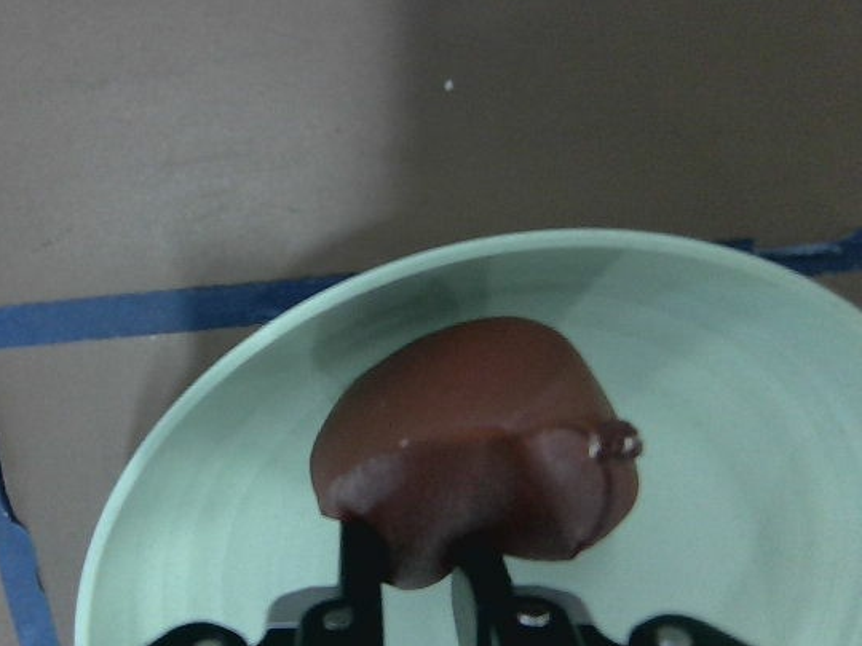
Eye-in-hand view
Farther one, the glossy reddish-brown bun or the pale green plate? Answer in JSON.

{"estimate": "pale green plate"}

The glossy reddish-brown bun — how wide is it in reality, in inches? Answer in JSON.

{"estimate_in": 2.0}

